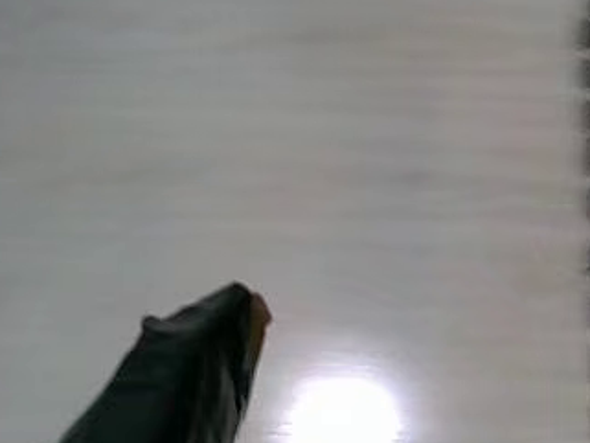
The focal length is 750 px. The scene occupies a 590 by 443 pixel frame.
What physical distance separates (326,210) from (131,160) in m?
0.215

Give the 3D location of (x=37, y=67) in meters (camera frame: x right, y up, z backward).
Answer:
(-0.284, 0.173, -0.893)

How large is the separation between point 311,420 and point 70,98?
1.464 feet

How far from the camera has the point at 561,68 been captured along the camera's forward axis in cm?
79.8

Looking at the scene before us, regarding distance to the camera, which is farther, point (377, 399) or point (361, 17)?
point (361, 17)

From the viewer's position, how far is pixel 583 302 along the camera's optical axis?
688mm

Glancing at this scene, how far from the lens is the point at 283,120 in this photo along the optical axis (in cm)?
83.6

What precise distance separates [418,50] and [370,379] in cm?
37.6

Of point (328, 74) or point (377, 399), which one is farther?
point (328, 74)

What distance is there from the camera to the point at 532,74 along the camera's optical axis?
80.2cm

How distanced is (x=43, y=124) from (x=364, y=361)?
0.438 metres

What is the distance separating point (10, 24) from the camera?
923 mm

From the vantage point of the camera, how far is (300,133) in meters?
0.826

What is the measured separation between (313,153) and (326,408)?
0.273 metres

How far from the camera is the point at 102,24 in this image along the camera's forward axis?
90.9 cm

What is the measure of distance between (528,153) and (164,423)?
0.741 meters

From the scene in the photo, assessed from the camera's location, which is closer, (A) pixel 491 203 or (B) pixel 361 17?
(A) pixel 491 203

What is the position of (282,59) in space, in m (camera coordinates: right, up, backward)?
(-0.014, 0.184, -0.870)

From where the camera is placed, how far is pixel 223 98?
0.861 m

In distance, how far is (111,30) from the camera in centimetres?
90.6

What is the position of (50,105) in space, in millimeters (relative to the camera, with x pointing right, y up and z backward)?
(-264, 126, -871)
